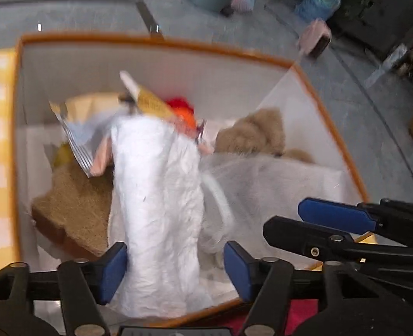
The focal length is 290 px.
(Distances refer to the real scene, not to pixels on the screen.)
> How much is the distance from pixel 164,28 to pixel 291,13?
roughly 1.41 meters
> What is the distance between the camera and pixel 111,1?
Its depth is about 1.14 meters.
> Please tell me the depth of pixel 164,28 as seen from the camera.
1.18 meters or so.
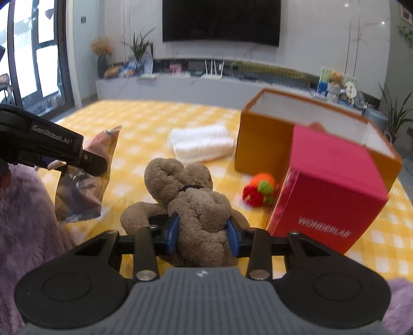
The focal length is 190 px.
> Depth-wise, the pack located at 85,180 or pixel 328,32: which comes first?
It looks like the pack located at 85,180 is nearer.
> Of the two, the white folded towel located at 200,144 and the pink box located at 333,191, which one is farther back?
The white folded towel is farther.
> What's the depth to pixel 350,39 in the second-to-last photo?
I'd say 2.55 meters.
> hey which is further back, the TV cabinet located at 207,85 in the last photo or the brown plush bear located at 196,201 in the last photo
The TV cabinet is further.
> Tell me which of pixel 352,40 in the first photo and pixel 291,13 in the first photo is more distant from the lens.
It would be pixel 352,40 in the first photo.
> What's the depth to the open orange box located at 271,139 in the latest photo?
Approximately 0.28 meters.
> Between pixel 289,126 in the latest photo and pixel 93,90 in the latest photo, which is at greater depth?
Pixel 93,90 in the latest photo, by depth.
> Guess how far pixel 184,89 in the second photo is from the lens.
Pixel 184,89 in the second photo sits about 1.77 meters away.
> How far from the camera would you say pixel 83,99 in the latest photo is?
It's roughly 2.19 meters from the lens.
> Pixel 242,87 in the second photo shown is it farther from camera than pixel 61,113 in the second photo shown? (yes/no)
no
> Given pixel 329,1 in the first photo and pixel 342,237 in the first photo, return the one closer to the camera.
Pixel 342,237 in the first photo.
